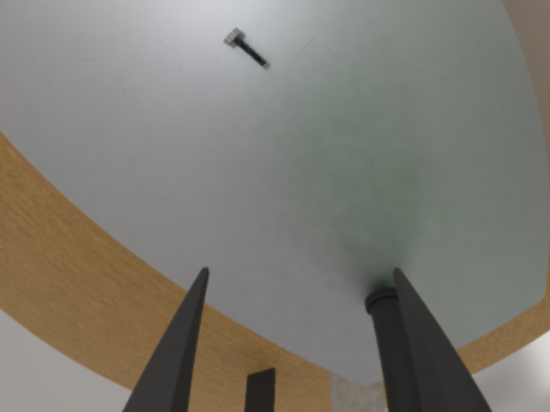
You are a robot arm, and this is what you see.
The bolt has a depth from the camera of 0.280m.
The TCP must translate sideways to align with the bolt, by 0.055m to the left.
The distance from the camera to the spot at <417, 223> is 0.456m.
To be in line with the spot at <188, 0>, the fingertips should slide 0.126m to the left.
